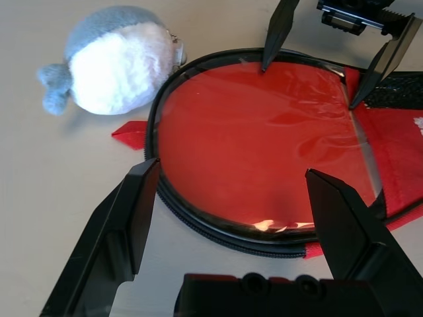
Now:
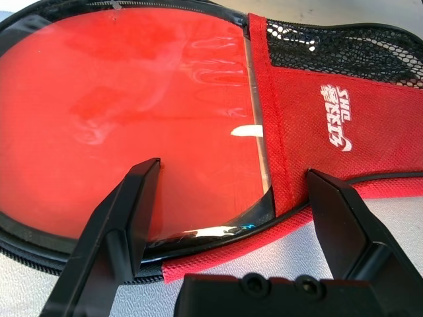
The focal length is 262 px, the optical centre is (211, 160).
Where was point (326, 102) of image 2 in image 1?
[421, 129]
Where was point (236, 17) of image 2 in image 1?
[333, 72]
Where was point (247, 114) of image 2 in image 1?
[353, 140]
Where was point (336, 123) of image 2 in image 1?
out of view
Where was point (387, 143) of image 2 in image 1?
out of view
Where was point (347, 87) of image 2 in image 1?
out of view
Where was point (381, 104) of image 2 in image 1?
out of view
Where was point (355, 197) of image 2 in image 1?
on the gripper
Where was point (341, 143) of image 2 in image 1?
out of view
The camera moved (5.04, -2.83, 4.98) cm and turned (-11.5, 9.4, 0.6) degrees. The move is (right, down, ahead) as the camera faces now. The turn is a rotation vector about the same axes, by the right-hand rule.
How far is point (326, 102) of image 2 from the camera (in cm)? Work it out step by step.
Match in image 1: (421, 129)
Lens distortion: small
Without the rotation = (421, 129) rotated by (11.5, -9.4, -0.6) degrees = (365, 78)
Shift in x = 365 - 326 = 39 px
Pixels from centre = 365 - 211 = 154 px
Depth = (focal length × move right - pixels from centre × move ahead) / shift = (262 × 5.04 - 154 × 4.98) / 39 = (1320.48 - 766.92) / 39 = 553.56 / 39 = 14.2 cm
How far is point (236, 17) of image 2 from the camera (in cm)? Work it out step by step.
Match in image 1: (333, 72)
Lens distortion: small
Without the rotation = (333, 72) rotated by (11.5, -9.4, -0.6) degrees = (291, 15)
Shift in x = 291 - 236 = 55 px
Pixels from centre = 291 - 211 = 80 px
Depth = (focal length × move right - pixels from centre × move ahead) / shift = (262 × 5.04 - 80 × 4.98) / 55 = (1320.48 - 398.4) / 55 = 922.08 / 55 = 16.8 cm
